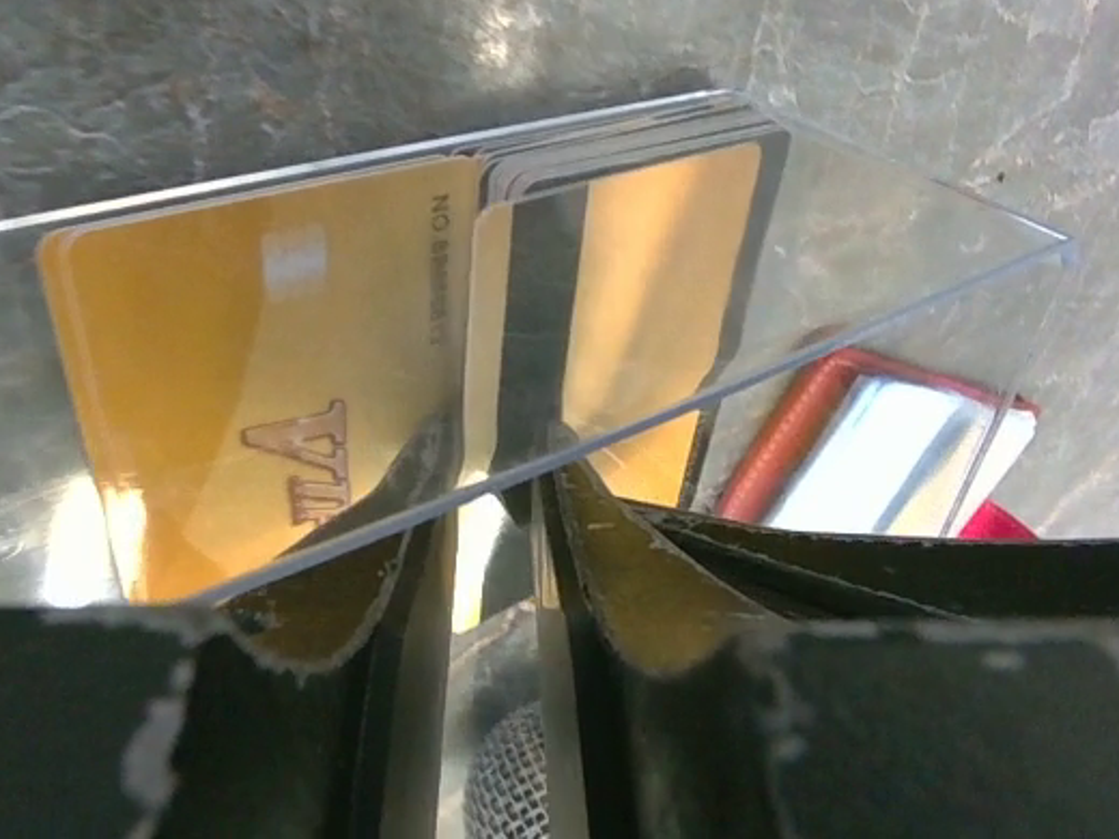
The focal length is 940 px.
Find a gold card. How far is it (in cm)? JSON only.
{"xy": [259, 313], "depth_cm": 12.9}
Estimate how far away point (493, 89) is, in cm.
13.4
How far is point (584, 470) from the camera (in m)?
0.12
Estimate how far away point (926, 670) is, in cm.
3.2
